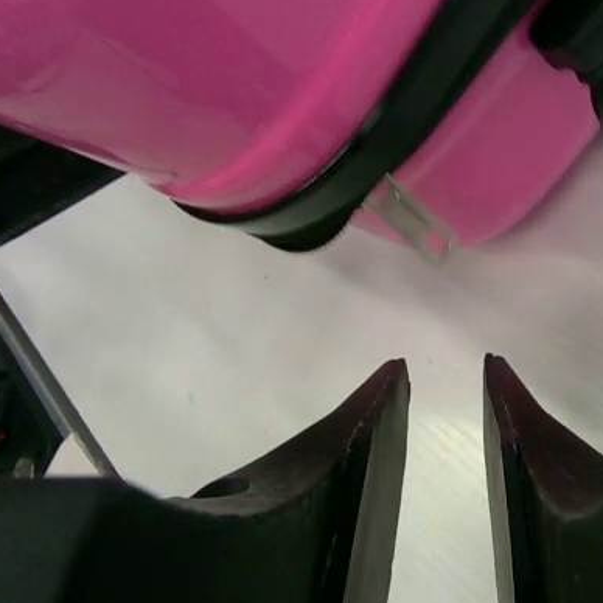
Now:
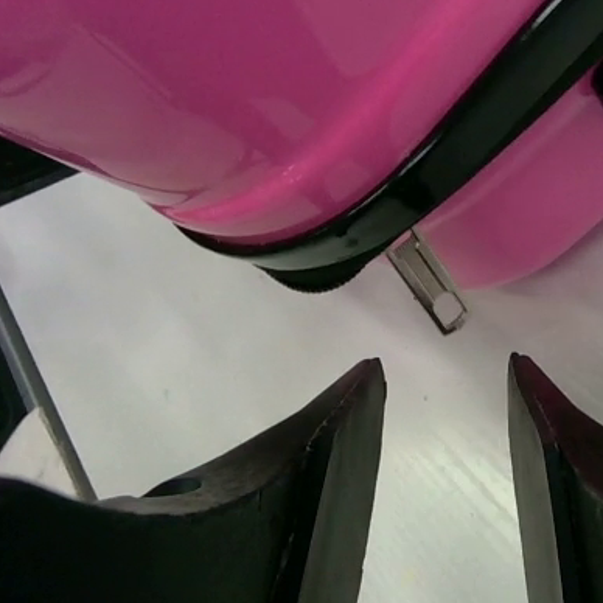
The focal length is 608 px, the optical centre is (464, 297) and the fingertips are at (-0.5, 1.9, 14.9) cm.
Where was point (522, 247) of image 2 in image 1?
[496, 201]
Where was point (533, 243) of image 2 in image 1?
[505, 196]
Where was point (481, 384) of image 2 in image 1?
[476, 339]
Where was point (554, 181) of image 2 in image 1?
[514, 134]
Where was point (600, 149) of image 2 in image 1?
[549, 100]
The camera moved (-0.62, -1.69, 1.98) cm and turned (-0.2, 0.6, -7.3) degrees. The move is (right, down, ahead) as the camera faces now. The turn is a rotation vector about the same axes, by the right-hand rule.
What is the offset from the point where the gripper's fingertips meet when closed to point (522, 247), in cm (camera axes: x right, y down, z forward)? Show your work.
Same point in image 1: (496, 201)
Lens distortion: small
Without the rotation = (496, 201) rotated by (0.2, -0.6, 7.3) degrees = (502, 203)
Disparity in y = 203 - 247 = -44 px
Pixels from centre = 203 - 297 = -94 px
Depth = (focal length · move down - pixels from centre · move ahead) / disparity = (608 · (-1.69) - (-94) · 1.98) / (-44) = (-1027.52 - (-186.12)) / (-44) = -841.4 / (-44) = 19.1 cm
Right of the camera = (x - centre x) · depth / focal length = (522 - 464) · 19.1 / 608 = 1.8 cm
Down from the camera = (y - centre y) · depth / focal length = (247 - 297) · 19.1 / 608 = -1.6 cm
From the fingertips = (right, down, depth) - fingertips = (1.8, -1.6, 19.1) - (-0.5, 1.9, 14.9) = (2.3, -3.5, 4.2) cm
Is that point where the fingertips would close? no
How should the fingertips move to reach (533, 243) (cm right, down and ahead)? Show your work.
Same point in image 1: (505, 196)
Lens distortion: small
Without the rotation = (505, 196) rotated by (0.2, -0.6, 7.3) degrees = (511, 200)
Disparity in y = 200 - 243 = -43 px
Pixels from centre = 200 - 297 = -97 px
Depth = (focal length · move down - pixels from centre · move ahead) / disparity = (608 · (-1.69) - (-97) · 1.98) / (-43) = (-1027.52 - (-192.06)) / (-43) = -835.46 / (-43) = 19.4 cm
Right of the camera = (x - centre x) · depth / focal length = (533 - 464) · 19.4 / 608 = 2.2 cm
Down from the camera = (y - centre y) · depth / focal length = (243 - 297) · 19.4 / 608 = -1.7 cm
From the fingertips = (right, down, depth) - fingertips = (2.2, -1.7, 19.4) - (-0.5, 1.9, 14.9) = (2.7, -3.6, 4.5) cm
Is that point where the fingertips would close? no
